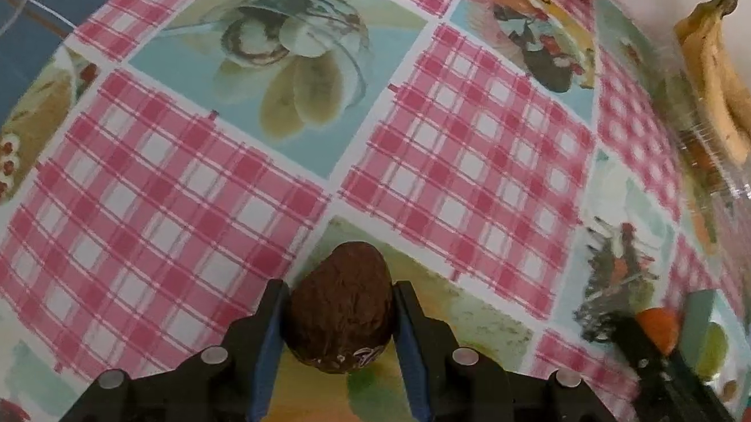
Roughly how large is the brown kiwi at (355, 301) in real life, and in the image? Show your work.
Physical span ≈ 4.0 cm
Opposite edges: (297, 360), (388, 269)
Apparent span = √((388 - 297)² + (360 - 269)²) = 129 px
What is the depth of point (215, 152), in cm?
13.6
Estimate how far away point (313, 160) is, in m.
0.142
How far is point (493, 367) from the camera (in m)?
0.067
